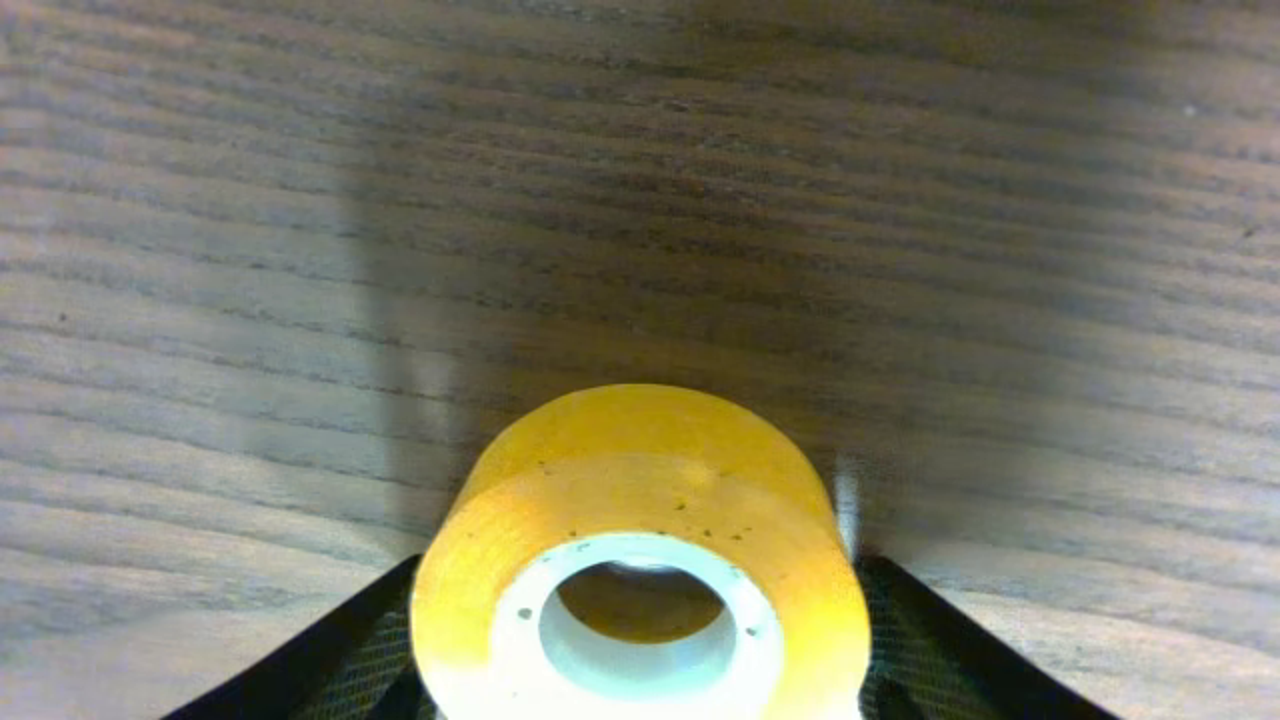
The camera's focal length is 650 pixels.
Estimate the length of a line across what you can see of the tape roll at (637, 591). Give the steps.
Real span ≈ 4.7 cm
Edge pixels: (427, 552), (845, 552)
Apparent span = 845 - 427 = 418 px
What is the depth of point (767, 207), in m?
0.075
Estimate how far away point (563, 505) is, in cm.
7.0
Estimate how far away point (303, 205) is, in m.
0.078
